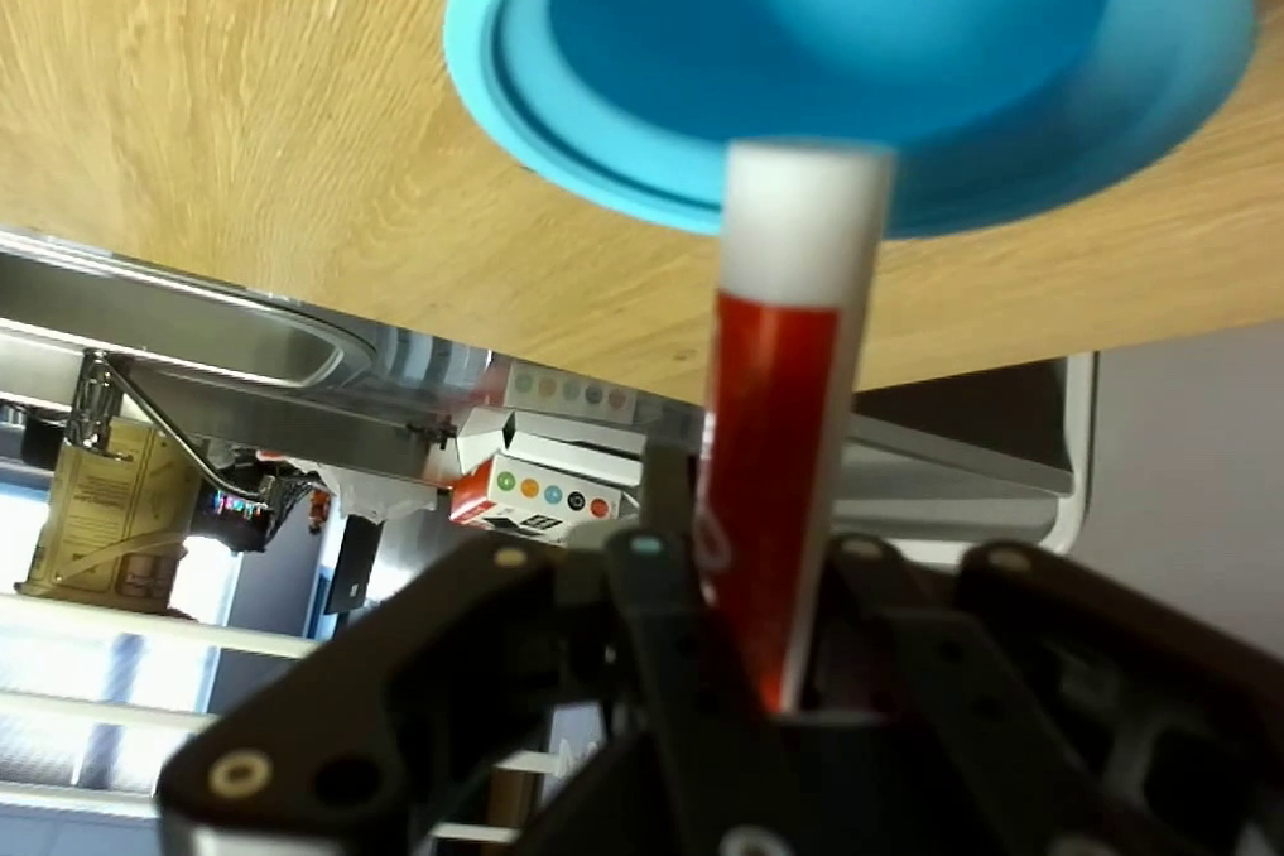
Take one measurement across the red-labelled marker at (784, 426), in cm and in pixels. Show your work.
True size ≈ 1.8 cm
Edges: (705, 419), (844, 432)
Size in the image = sqrt((844 - 705)^2 + (432 - 419)^2) = 140 px
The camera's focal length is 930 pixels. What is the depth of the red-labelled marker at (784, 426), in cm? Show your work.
Distance from the camera = focal length * true size / size in the image = 930 * 1.8 / 140 = 12.0 cm
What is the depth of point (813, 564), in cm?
12.2
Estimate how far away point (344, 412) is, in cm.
109.3
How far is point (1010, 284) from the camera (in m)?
0.359
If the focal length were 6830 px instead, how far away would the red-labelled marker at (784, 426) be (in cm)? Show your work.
Distance from the camera = focal length * true size / size in the image = 6830 * 1.8 / 140 = 87.8 cm
